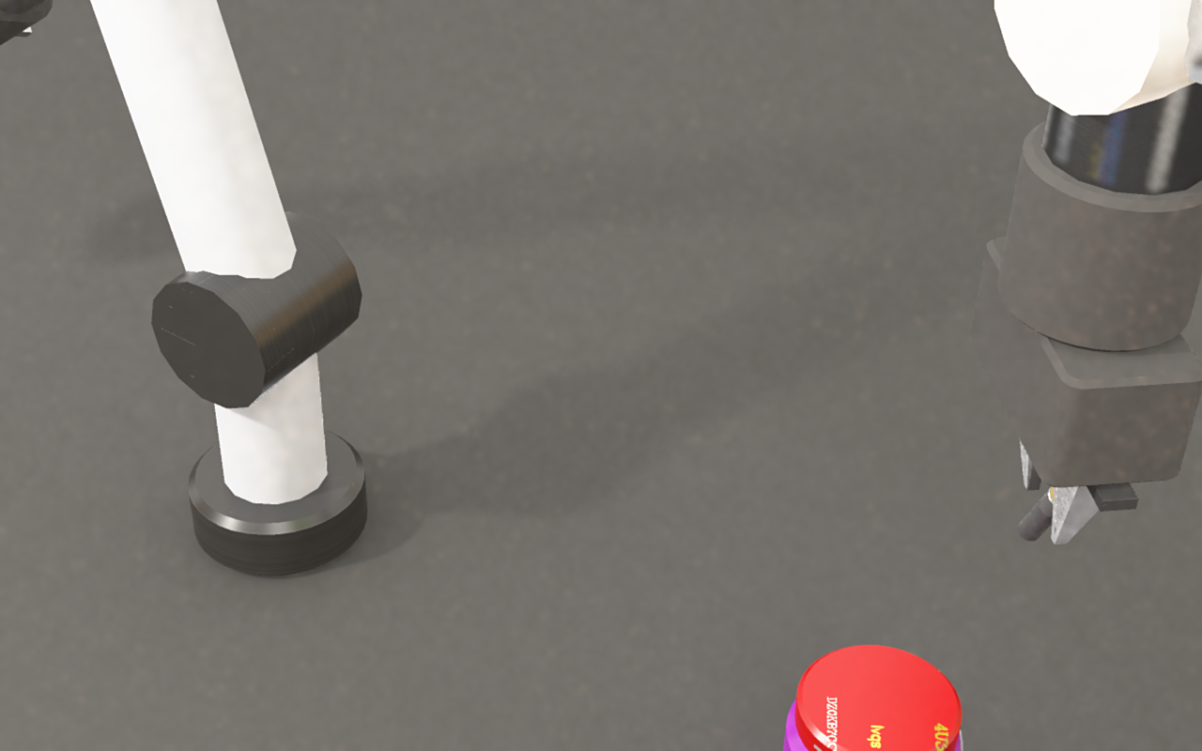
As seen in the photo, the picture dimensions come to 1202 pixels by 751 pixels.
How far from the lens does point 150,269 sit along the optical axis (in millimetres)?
1157

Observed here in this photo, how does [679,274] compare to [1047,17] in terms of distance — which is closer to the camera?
[1047,17]

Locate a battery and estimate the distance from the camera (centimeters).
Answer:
(1038, 518), 77.6 centimeters

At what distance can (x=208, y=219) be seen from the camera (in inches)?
32.73

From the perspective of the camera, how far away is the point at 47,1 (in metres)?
0.915

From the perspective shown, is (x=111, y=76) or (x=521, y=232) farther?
(x=111, y=76)

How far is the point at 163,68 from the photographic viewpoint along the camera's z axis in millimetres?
798

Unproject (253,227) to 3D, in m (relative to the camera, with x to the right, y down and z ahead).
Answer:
(-0.160, -0.068, 0.839)

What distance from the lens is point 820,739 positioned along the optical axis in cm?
70.9

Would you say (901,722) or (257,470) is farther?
(257,470)

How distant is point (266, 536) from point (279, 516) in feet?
0.039

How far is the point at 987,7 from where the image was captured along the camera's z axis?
1.500 m

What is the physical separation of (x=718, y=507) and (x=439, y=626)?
6.76 inches

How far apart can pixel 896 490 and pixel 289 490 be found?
12.85 inches

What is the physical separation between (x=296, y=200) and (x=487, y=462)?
31.3cm

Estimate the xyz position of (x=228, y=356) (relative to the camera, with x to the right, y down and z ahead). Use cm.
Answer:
(-17.4, -0.9, 85.1)

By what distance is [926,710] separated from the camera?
0.720 metres

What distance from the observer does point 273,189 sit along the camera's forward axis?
2.790ft
